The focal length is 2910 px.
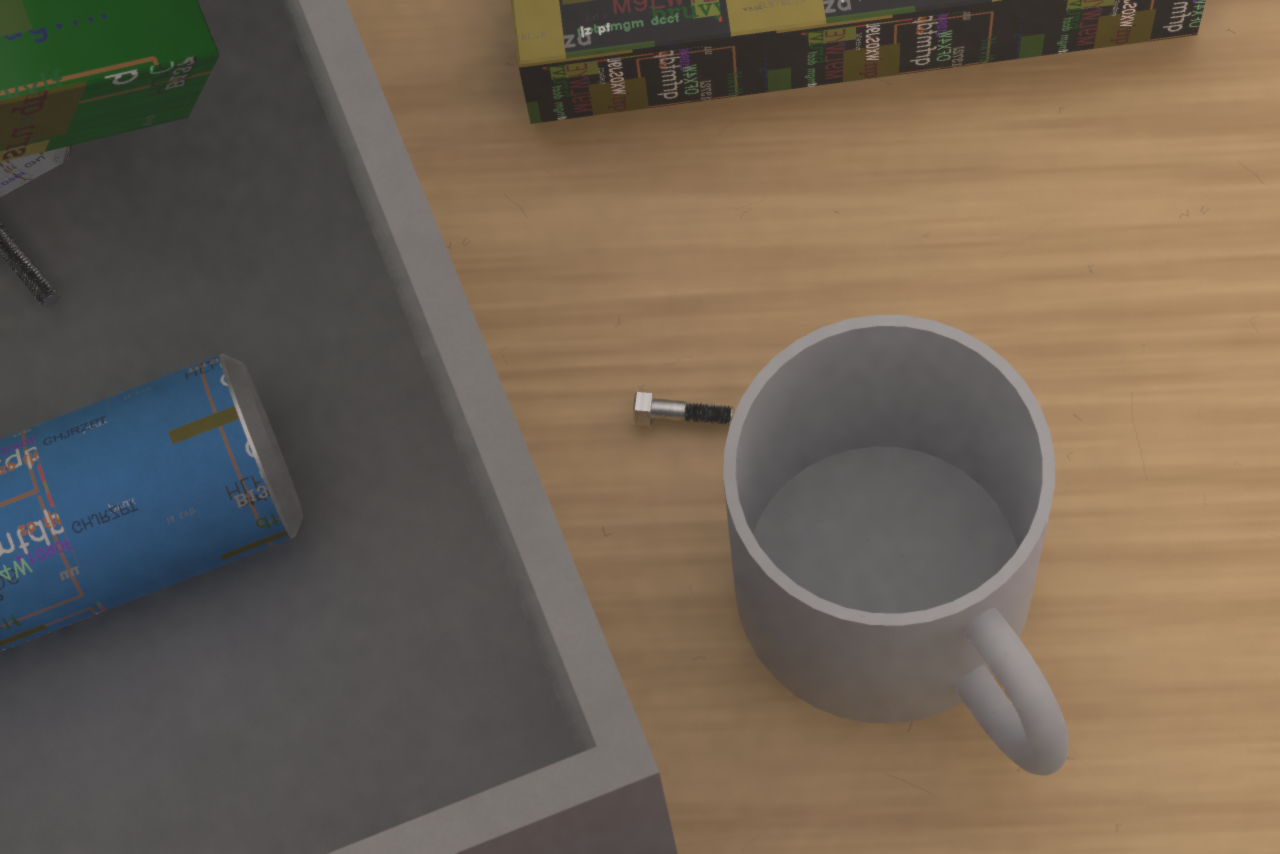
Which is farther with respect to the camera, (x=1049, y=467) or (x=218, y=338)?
(x=218, y=338)

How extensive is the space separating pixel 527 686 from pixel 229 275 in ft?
0.496

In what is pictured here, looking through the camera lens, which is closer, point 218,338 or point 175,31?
point 175,31

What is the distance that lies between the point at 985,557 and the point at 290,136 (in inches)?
9.33

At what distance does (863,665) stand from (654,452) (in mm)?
110

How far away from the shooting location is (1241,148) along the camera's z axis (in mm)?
830

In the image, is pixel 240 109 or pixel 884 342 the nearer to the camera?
pixel 884 342

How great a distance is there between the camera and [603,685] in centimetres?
55.7

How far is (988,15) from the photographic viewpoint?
0.817m

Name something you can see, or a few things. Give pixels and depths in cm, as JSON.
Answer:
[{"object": "bolt", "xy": [676, 410], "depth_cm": 80.4}]

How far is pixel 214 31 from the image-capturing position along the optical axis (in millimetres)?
861

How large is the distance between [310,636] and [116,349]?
104mm

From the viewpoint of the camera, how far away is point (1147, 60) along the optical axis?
0.842 meters

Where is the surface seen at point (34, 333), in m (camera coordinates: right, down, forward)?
(-0.173, -0.027, 0.829)

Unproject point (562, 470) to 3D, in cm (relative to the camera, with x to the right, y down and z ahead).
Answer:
(-2.2, 1.2, 80.8)

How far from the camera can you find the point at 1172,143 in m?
0.832

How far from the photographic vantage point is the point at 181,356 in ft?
2.703

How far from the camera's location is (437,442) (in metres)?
0.810
